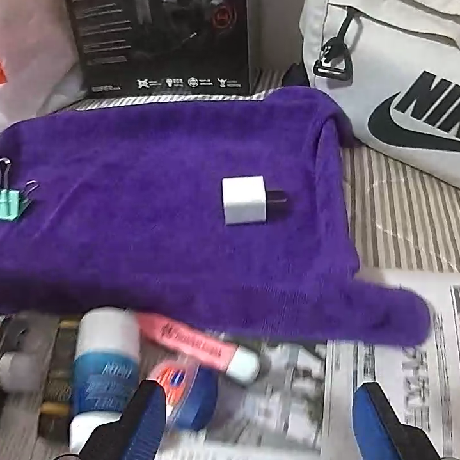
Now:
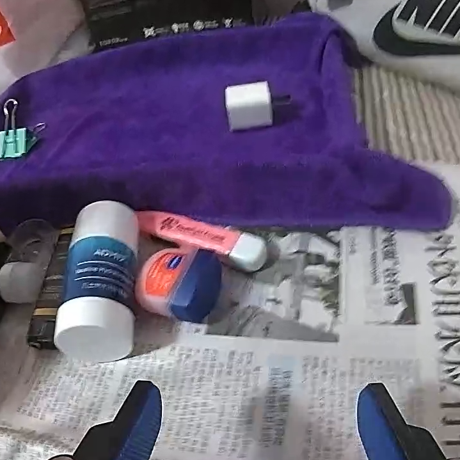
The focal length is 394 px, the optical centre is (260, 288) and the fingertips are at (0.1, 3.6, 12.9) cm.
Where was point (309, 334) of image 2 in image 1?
[296, 445]
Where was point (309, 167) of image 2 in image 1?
[303, 294]
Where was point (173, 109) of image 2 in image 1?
[168, 185]
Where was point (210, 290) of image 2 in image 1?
[209, 405]
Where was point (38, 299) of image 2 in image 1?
[43, 394]
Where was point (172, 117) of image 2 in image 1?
[166, 197]
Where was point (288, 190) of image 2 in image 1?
[282, 311]
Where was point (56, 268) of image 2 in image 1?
[59, 364]
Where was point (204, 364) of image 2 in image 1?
out of view
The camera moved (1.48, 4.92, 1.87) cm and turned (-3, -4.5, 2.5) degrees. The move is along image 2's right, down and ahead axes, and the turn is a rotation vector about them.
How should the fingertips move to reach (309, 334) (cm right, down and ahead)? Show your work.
In image 1: (296, 445)
Lens distortion: too large to triangulate
Depth ≈ 17.2 cm
Right of the camera = (x - centre x) * depth / focal length = (309 - 260) * 17.2 / 394 = 2.1 cm
Down from the camera = (y - centre y) * depth / focal length = (334 - 288) * 17.2 / 394 = 2.0 cm
From the fingertips = (right, down, depth) - fingertips = (2.1, 2.0, 17.2) - (0.1, 3.6, 12.9) = (2.0, -1.6, 4.3) cm
If I closed now, would that point be between the fingertips? no
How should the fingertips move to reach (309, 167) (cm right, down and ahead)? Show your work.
In image 1: (303, 294)
Lens distortion: small
With the camera's turn undone = (303, 294) rotated by (3, 4.5, -2.5) degrees = (334, 271)
Parallax in y = 271 - 167 = 104 px
Pixels from centre = 271 - 288 = -17 px
Depth = (focal length * move down - pixels from centre * move ahead) / parallax = (394 * 4.92 - (-17) * 1.87) / 104 = (1938.48 - (-31.79)) / 104 = 1970.27 / 104 = 18.9 cm
Right of the camera ≈ 2.4 cm
Down from the camera ≈ -6.0 cm
From the fingertips = (right, down, depth) - fingertips = (2.4, -6.0, 18.9) - (0.1, 3.6, 12.9) = (2.3, -9.6, 6.0) cm
If I closed now, would that point be between the fingertips? no
